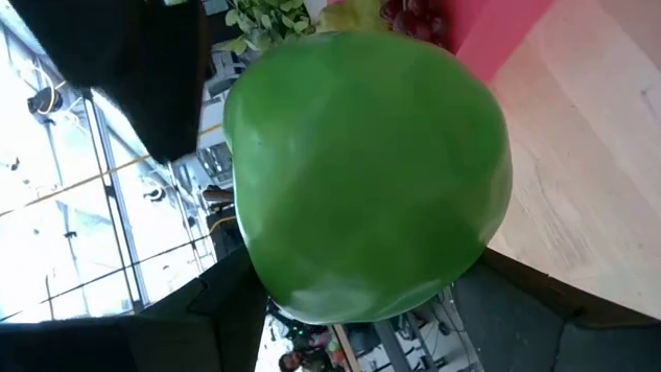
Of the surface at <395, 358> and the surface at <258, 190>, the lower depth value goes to the surface at <258, 190>.
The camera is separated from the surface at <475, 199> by 7.0 cm.
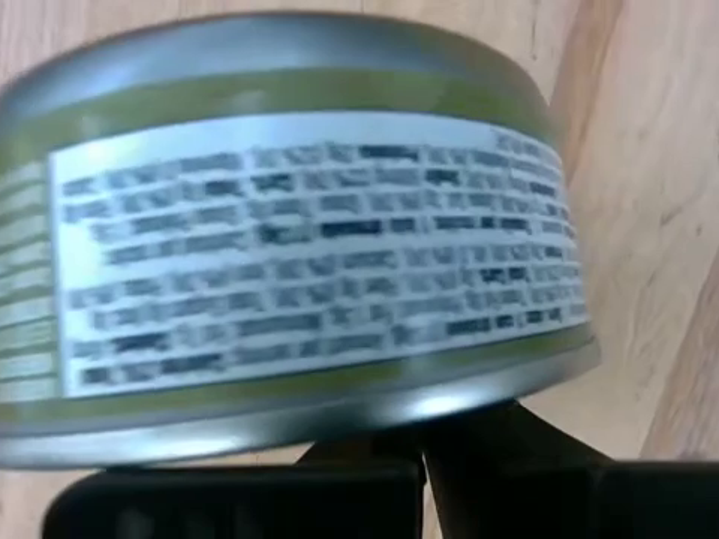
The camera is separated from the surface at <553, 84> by 11.1 cm.
